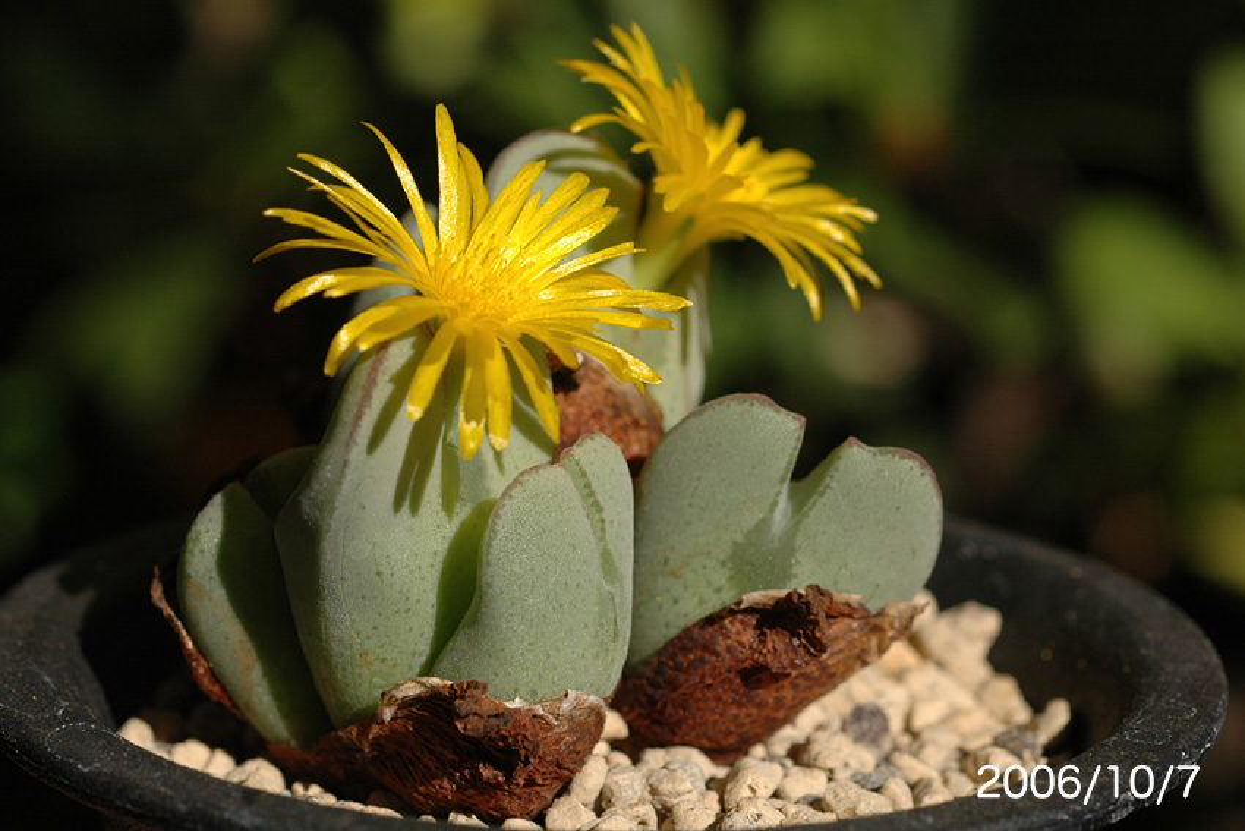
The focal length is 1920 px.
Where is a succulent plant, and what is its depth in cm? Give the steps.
Location: (535, 497)
Edges: (312, 773), (804, 157)
Size in the image = √((804 − 312)² + (773 − 157)²) = 788 px
True size ≈ 5.1 cm
Depth = focal length × true size / size in the image = 1920 × 5.1 / 788 = 12.4 cm
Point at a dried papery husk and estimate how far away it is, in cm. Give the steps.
Location: (437, 742)
Edges: (195, 680), (582, 764)
Size in the image = √((582 − 195)² + (764 − 680)²) = 396 px
True size ≈ 2.5 cm
Depth = focal length × true size / size in the image = 1920 × 2.5 / 396 = 12.1 cm
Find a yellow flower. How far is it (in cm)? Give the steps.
Location: (476, 282)
Edges: (265, 211), (670, 326)
Size in the image = √((670 − 265)² + (326 − 211)²) = 421 px
True size ≈ 2.6 cm
Depth = focal length × true size / size in the image = 1920 × 2.6 / 421 = 11.9 cm
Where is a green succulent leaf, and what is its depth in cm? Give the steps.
Location: (390, 531)
Edges: (337, 724), (428, 337)
Size in the image = √((428 − 337)² + (724 − 337)²) = 398 px
True size ≈ 2.5 cm
Depth = focal length × true size / size in the image = 1920 × 2.5 / 398 = 12.1 cm
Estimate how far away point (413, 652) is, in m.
0.123
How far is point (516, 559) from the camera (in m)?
0.117
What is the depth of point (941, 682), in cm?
15.7
